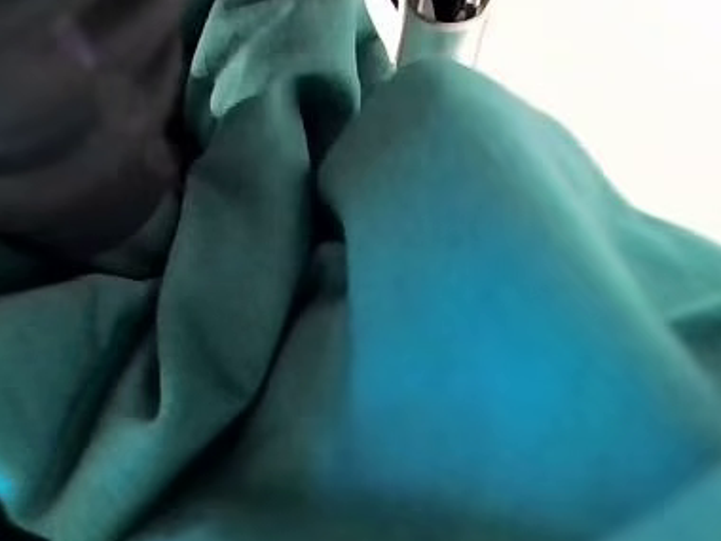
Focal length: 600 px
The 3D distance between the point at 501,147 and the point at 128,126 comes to 3.9 centimetres.
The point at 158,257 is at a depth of 6.9 centimetres.
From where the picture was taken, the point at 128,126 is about 6.2 centimetres away.
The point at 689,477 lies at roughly 5.0 centimetres from the camera.
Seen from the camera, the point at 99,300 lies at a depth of 6.1 centimetres.
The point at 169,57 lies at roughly 6.6 centimetres from the camera.
